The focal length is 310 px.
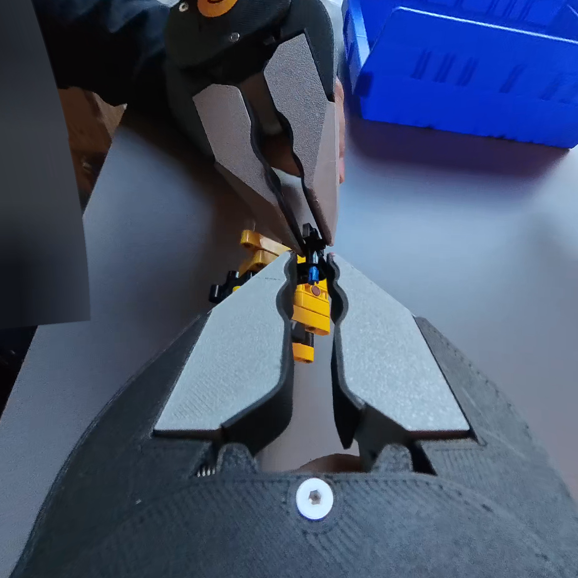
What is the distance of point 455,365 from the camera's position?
0.076m

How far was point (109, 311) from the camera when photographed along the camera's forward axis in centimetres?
20.7

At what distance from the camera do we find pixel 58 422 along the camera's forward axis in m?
0.175

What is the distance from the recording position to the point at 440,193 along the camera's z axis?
0.291m

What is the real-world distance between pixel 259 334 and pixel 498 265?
253 millimetres

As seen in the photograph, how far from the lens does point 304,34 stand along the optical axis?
14.7cm

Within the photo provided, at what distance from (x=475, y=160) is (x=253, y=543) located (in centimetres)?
38.8

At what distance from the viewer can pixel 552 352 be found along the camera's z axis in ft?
0.713

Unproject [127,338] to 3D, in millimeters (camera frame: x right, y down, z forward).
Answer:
(-98, 30, 199)

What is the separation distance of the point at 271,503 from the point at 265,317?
0.173 ft

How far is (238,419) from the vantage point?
0.067 meters

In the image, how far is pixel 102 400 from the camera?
0.182 m

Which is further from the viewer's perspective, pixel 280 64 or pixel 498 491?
pixel 280 64

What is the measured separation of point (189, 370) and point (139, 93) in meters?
0.296

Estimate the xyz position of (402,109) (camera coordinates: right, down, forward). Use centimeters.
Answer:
(12.2, -19.1, 31.9)

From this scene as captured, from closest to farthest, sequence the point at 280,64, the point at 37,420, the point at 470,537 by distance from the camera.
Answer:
1. the point at 470,537
2. the point at 280,64
3. the point at 37,420
